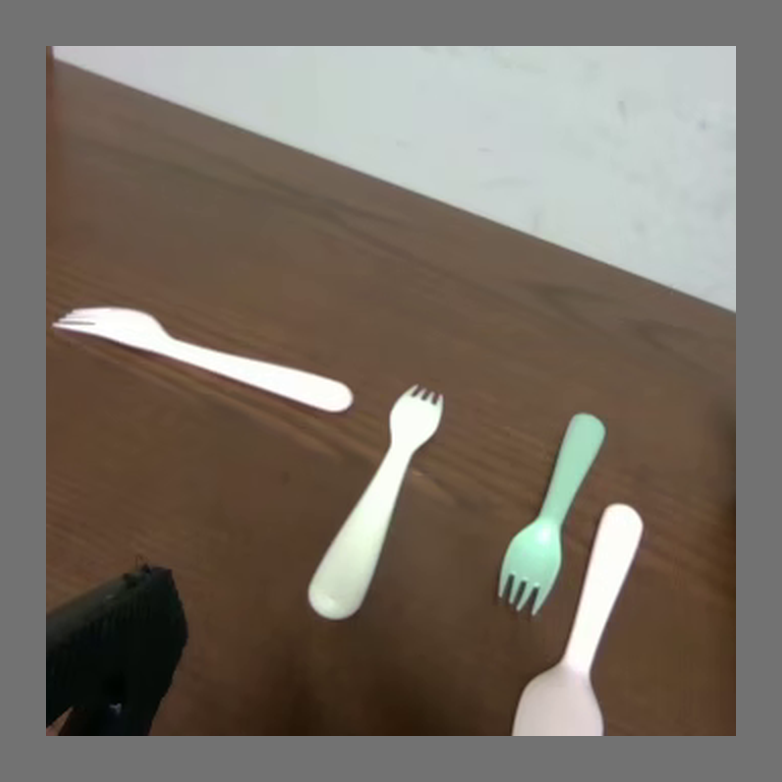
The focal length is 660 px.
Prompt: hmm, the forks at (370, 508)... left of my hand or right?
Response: I'm going with left.

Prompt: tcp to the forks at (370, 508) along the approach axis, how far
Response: 178 mm from the fingertips.

